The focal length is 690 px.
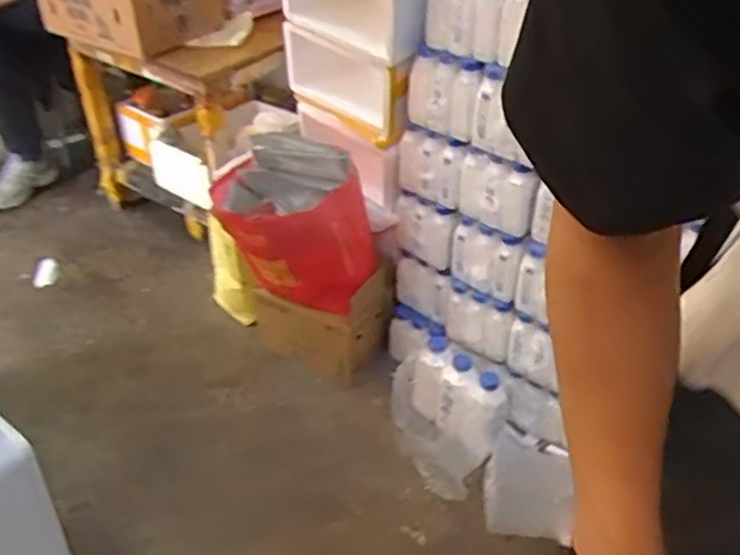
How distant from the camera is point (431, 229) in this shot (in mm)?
1396

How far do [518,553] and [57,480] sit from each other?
888 mm

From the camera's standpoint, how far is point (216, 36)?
1.66 m

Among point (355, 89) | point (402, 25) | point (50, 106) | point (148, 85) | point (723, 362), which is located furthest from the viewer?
point (50, 106)

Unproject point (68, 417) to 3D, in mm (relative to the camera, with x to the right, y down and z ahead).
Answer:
(-644, 298, 1466)

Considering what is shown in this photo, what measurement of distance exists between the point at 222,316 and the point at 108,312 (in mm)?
301

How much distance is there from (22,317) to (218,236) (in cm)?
53.1

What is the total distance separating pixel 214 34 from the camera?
65.93 inches

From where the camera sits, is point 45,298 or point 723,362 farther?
point 45,298

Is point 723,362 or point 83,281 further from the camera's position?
point 83,281

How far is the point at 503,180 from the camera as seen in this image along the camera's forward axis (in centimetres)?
121.6

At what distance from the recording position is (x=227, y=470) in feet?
4.57

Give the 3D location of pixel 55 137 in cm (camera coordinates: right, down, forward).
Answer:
(-111.1, -49.4, 243.1)

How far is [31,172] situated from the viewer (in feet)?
7.16

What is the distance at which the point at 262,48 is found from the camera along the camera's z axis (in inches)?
66.88

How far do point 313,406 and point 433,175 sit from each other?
57.2cm

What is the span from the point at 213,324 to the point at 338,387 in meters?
0.38

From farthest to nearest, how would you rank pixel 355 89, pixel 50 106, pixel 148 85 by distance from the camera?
1. pixel 50 106
2. pixel 148 85
3. pixel 355 89

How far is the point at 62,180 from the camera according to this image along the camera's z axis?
2115mm

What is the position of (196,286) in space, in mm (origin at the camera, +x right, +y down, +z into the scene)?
(-466, 24, 1848)

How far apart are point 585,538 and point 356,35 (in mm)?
1214

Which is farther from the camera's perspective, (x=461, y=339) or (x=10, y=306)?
(x=10, y=306)

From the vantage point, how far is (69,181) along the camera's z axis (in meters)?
2.10
